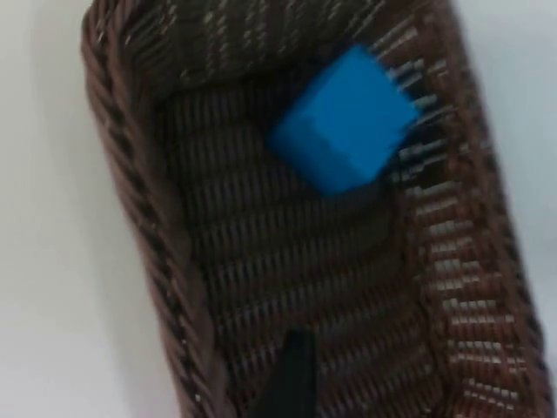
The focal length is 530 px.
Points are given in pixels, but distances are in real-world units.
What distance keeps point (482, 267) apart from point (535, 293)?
0.398ft

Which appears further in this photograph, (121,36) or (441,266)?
(441,266)

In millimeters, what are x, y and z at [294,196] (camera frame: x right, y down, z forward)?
(8, -13, 320)

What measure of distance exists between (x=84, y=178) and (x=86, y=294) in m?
0.061

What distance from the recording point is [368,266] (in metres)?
0.334

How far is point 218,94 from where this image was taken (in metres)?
0.306

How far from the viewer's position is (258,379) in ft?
0.992

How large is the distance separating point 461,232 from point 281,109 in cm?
12.8

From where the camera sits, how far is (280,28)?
11.17 inches

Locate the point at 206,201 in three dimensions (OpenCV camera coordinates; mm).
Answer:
(-42, -10, 301)

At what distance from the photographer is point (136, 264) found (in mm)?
290

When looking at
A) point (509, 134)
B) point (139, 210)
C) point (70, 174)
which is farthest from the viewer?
point (509, 134)

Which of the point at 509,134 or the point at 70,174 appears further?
the point at 509,134

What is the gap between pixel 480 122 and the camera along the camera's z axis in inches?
11.50

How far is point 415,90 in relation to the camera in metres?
0.306

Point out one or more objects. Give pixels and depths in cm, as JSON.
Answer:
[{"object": "basket", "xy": [187, 288], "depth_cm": 24.6}]

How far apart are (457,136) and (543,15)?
205 millimetres

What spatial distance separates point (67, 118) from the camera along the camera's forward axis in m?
0.285
